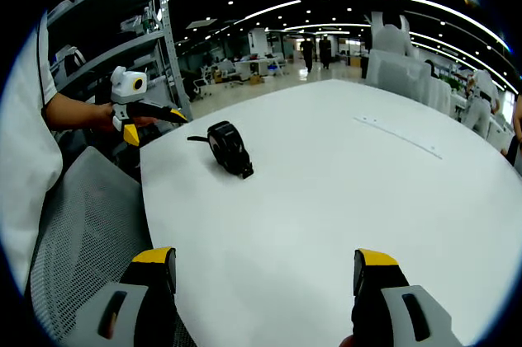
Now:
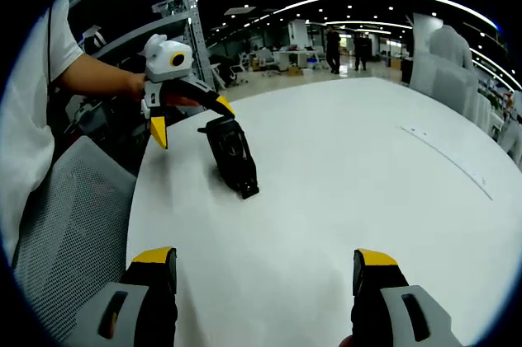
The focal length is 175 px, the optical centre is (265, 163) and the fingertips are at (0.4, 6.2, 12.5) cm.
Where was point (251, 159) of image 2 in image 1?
[245, 151]
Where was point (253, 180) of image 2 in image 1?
[248, 165]
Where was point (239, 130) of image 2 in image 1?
[235, 130]
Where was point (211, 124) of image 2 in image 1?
[212, 129]
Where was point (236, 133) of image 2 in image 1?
[235, 132]
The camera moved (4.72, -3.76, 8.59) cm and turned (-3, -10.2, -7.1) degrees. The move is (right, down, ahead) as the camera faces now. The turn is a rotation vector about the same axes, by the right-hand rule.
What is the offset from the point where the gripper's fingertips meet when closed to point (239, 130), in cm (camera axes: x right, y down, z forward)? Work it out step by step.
Same point in image 1: (235, 130)
Lens distortion: small
Without the rotation = (235, 130) rotated by (3, 10.2, 7.1) degrees = (271, 119)
Disparity in x = 271 - 239 = 32 px
Pixels from centre = 271 - 265 = 6 px
Depth = (focal length * move right - pixels from centre * move ahead) / disparity = (175 * 4.72 - 6 * 8.59) / 32 = (826 - 51.54) / 32 = 774.46 / 32 = 24.2 cm
Right of the camera ≈ -3.8 cm
Down from the camera ≈ -4.6 cm
Offset = (right, down, depth) - fingertips = (-3.8, -4.6, 24.2) - (0.4, 6.2, 12.5) = (-4.2, -10.8, 11.7) cm
Between the fingers? no
